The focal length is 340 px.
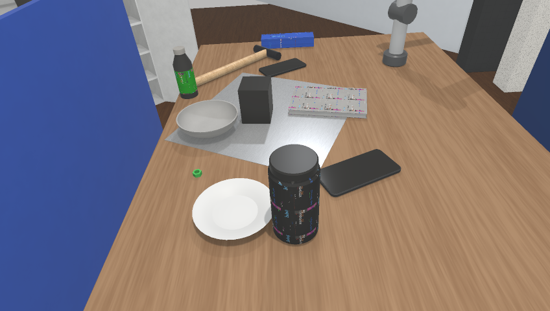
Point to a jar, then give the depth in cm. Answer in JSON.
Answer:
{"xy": [294, 193], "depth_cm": 46.8}

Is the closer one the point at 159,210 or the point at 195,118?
the point at 159,210

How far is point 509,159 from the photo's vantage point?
26.62 inches

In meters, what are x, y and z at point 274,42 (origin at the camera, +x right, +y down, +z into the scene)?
(-0.001, -0.396, 1.194)

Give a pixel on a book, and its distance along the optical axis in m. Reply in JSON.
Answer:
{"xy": [329, 102], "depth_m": 0.866}

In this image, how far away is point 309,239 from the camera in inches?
21.25

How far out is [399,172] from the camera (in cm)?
66.0

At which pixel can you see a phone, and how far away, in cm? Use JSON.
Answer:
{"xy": [282, 67], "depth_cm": 105.6}

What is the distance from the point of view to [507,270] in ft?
1.61

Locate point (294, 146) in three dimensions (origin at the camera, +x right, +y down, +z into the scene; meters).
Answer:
(0.028, -0.013, 0.499)

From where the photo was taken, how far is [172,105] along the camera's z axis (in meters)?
2.74

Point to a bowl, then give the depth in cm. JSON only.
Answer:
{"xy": [207, 118], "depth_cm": 85.1}

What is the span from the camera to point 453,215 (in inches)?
22.59

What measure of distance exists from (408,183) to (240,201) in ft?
1.04

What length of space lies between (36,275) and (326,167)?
65.0cm

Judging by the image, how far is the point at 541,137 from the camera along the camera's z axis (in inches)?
64.18

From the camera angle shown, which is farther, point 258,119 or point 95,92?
point 95,92

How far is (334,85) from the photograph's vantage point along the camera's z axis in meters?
0.96

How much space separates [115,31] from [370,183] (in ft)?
3.19

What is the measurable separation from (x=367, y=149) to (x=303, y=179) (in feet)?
1.04

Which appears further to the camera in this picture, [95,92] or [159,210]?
[95,92]
